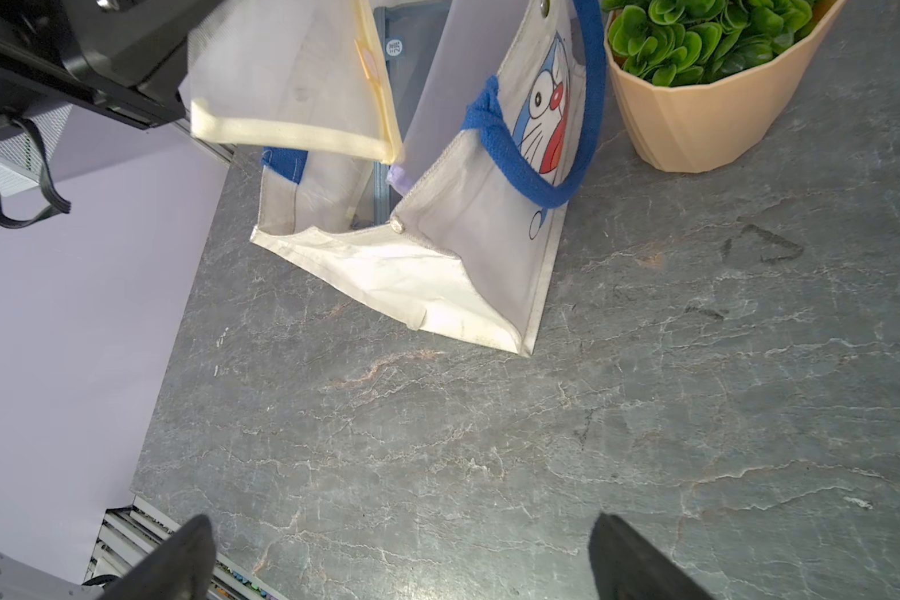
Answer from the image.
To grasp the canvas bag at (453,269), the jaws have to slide right.
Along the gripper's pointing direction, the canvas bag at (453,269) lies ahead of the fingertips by 193 mm.
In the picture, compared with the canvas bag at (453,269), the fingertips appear lower.
